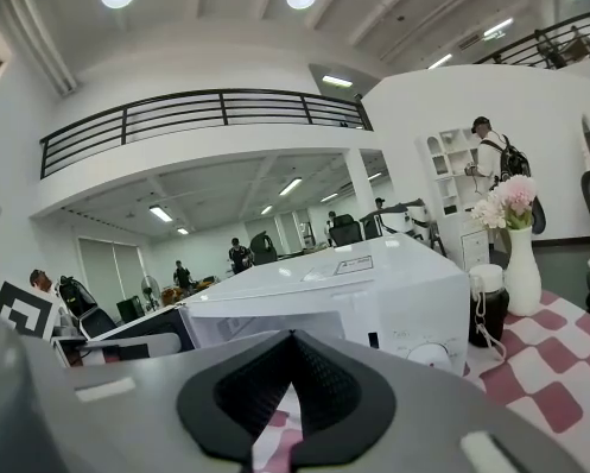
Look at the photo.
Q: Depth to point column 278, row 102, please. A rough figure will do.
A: 2.5 m.
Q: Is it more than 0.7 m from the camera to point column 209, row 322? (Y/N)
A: N.
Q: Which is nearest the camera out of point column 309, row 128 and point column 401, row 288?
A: Point column 401, row 288.
